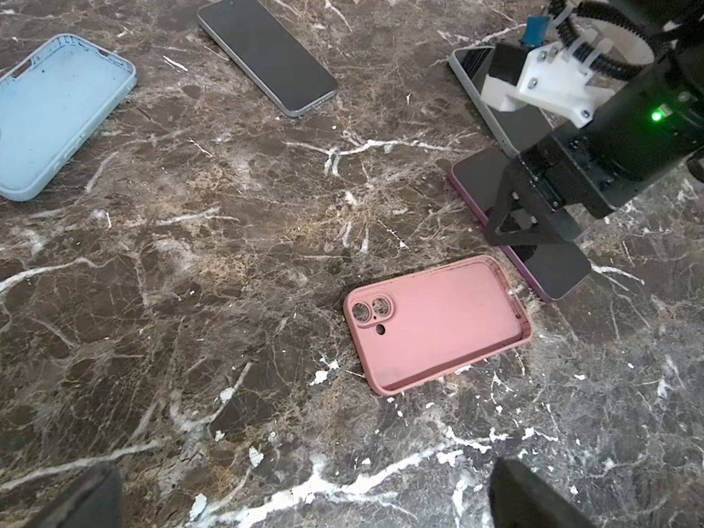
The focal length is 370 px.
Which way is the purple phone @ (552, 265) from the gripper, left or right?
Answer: right
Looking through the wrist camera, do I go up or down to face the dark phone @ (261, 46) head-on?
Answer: up
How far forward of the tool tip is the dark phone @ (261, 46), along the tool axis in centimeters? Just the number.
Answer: 36.2
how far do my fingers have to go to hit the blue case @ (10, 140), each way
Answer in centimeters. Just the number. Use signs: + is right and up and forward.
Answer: [-21.5, 4.7, 22.8]
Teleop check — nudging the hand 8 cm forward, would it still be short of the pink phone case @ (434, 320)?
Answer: yes
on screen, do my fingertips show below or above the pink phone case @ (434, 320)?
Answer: below
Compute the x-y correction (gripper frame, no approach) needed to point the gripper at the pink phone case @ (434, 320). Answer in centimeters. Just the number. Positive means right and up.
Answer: [10.3, -7.4]
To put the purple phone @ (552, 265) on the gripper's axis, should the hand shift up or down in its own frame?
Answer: down
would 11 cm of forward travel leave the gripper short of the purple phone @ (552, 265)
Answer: yes
